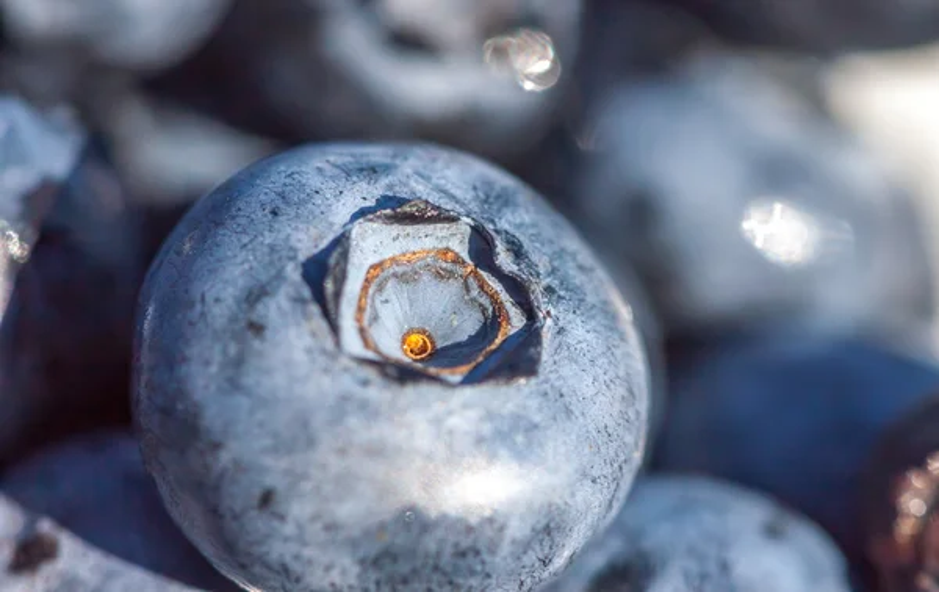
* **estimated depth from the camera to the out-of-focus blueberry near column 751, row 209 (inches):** 1.9
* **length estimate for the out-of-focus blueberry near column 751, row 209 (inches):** 0.6
